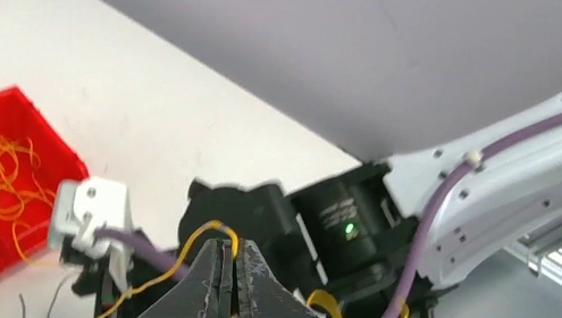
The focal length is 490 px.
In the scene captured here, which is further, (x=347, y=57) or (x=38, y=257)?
(x=347, y=57)

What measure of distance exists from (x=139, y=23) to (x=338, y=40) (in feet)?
1.18

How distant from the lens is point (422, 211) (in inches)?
13.49

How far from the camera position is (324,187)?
0.36 metres

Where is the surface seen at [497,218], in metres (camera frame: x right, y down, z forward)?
(0.187, 0.052, 0.440)

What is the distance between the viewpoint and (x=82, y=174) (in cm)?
53.1

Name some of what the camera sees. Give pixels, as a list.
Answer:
- yellow cable [151,283]

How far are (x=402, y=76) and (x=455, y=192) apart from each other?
1.496 ft

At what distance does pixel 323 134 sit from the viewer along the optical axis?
894mm

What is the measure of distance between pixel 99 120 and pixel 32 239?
22.7 cm

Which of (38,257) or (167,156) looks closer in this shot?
(38,257)

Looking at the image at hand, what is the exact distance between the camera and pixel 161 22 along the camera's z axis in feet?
2.83

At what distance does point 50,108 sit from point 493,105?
2.079 feet

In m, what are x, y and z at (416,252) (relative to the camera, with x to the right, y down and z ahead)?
(0.090, 0.063, 0.337)

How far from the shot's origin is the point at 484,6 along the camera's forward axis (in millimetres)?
675

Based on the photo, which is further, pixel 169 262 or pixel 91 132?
pixel 91 132

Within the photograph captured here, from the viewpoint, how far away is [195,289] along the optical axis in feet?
0.32

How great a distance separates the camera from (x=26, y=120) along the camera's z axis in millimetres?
557
